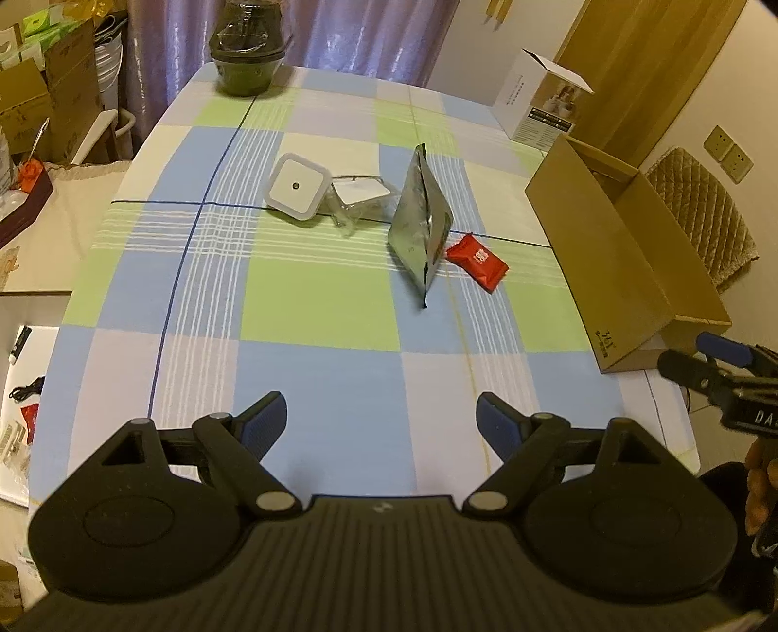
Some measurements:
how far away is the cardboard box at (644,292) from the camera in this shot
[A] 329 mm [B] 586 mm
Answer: [A] 329 mm
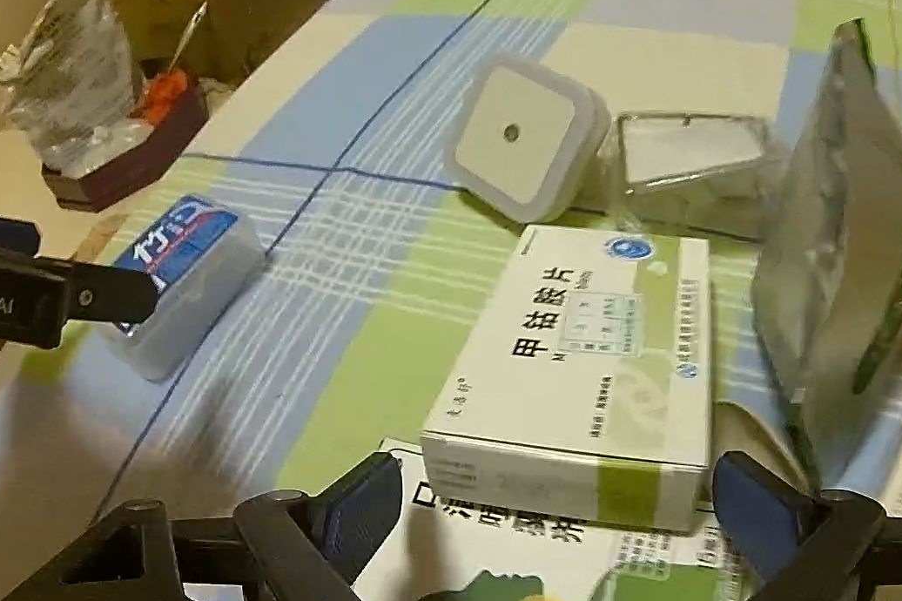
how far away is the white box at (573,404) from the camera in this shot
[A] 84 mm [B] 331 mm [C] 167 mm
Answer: [C] 167 mm
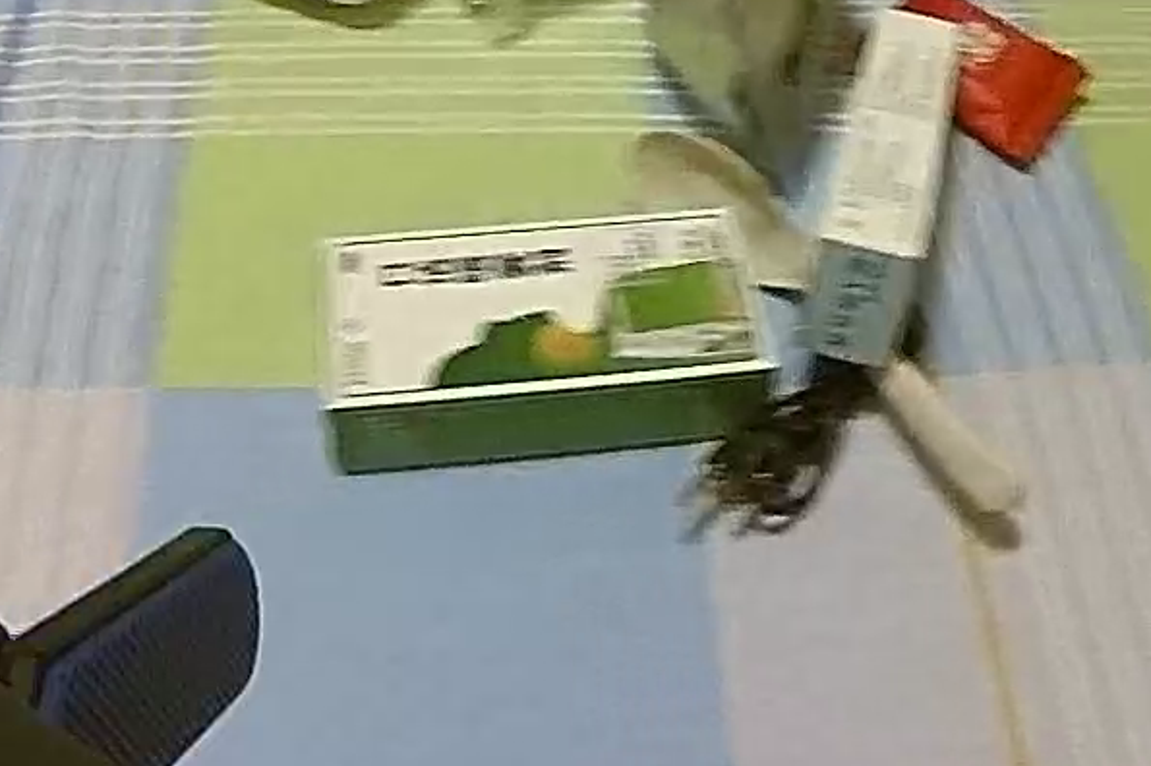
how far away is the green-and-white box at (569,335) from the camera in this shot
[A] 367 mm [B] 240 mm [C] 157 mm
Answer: [A] 367 mm
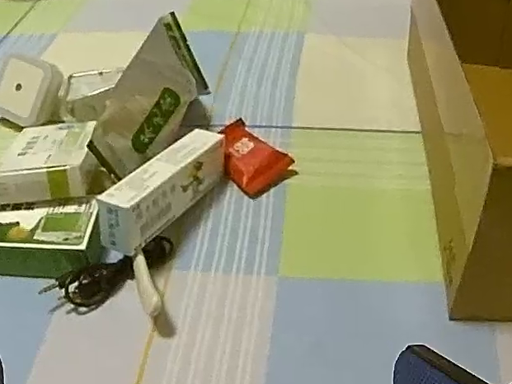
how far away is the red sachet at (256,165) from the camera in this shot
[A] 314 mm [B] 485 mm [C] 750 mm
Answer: [B] 485 mm
